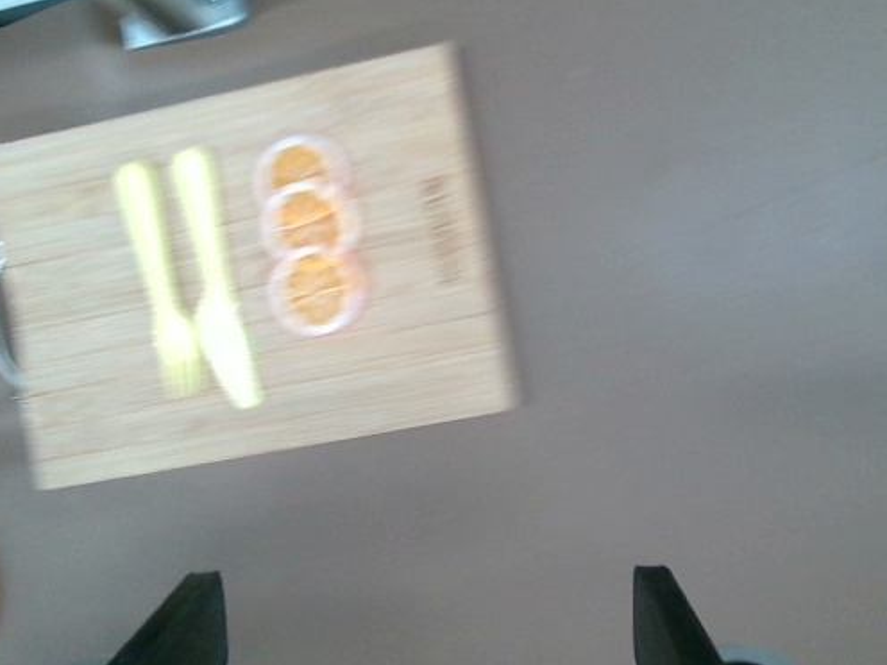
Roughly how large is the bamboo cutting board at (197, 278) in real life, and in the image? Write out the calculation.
Physical size ≈ 32.4 cm
Opposite edges: (11, 312), (484, 226)
Size in pixels = √((484 − 11)² + (312 − 226)²) = 481 px
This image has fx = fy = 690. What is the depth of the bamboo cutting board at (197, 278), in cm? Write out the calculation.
Distance from the camera = focal length × physical size / size in pixels = 690 × 32.4 / 481 = 46.5 cm
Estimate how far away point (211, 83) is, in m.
0.47
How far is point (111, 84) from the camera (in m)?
0.47
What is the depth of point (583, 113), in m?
0.45
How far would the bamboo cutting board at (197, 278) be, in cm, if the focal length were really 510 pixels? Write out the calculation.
Distance from the camera = focal length × physical size / size in pixels = 510 × 32.4 / 481 = 34.4 cm
